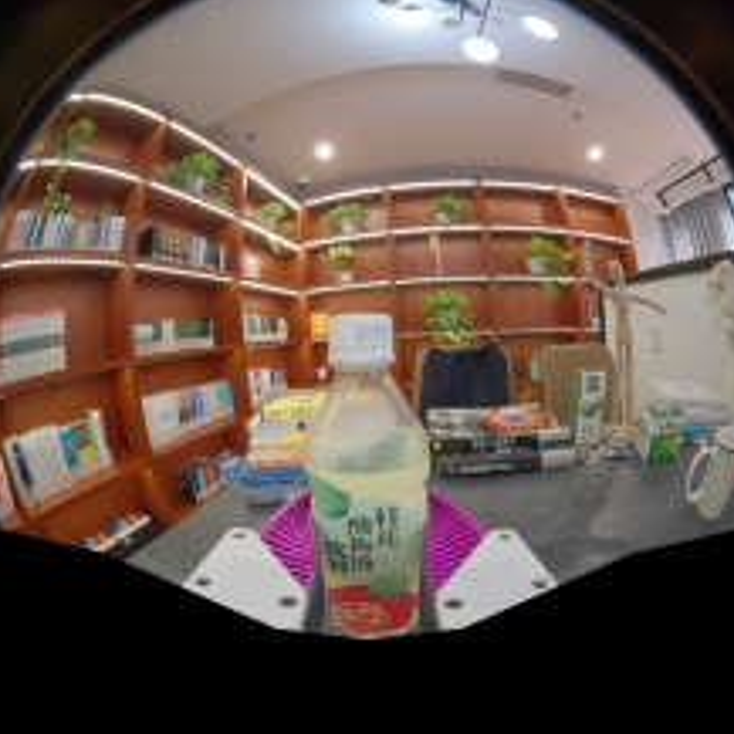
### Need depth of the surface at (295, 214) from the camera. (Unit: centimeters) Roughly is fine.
252

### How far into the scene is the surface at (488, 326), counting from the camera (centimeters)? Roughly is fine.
232

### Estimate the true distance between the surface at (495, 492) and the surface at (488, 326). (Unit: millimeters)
2231

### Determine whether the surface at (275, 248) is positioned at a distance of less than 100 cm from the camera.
No

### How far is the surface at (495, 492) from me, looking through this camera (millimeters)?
326

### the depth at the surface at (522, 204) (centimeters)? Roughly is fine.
210

